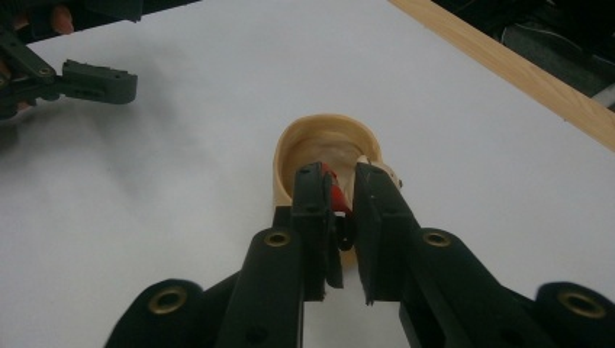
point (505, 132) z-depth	31.8cm
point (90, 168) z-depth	26.7cm
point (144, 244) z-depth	23.3cm
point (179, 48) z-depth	36.4cm
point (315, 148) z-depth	22.1cm
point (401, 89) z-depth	34.6cm
